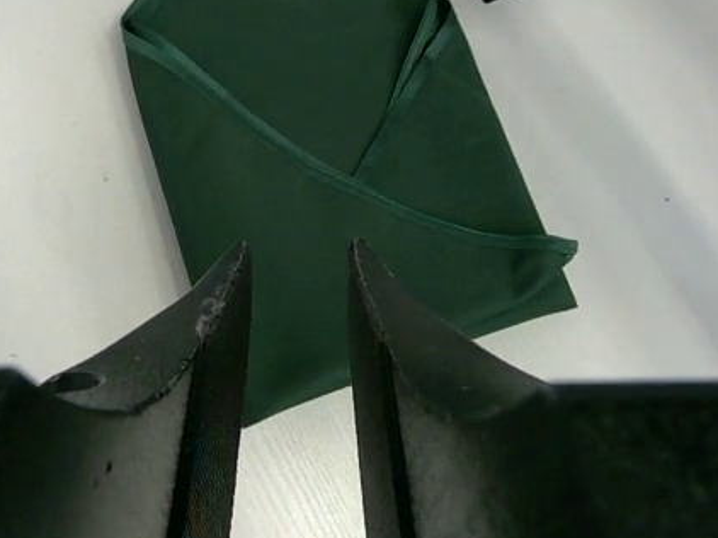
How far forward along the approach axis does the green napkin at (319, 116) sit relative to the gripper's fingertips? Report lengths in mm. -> Approx. 208 mm.
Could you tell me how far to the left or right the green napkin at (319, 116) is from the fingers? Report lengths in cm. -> Right 1.4 cm.
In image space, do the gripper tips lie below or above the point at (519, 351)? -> Above.
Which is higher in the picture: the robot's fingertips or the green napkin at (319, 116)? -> The green napkin at (319, 116).
